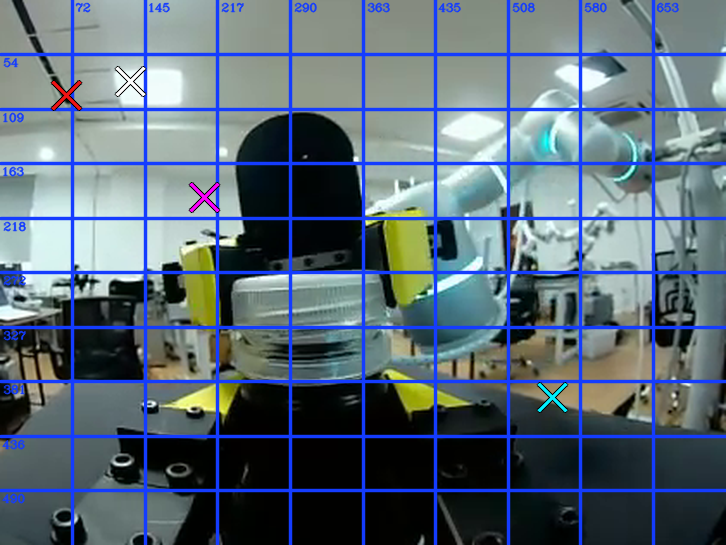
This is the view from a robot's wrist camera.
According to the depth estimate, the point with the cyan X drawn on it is 2.40 m from the camera.
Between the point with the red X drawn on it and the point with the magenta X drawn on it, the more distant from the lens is the point with the magenta X drawn on it.
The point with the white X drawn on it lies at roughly 1.95 m from the camera.
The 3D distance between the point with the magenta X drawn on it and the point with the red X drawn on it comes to 2.22 m.
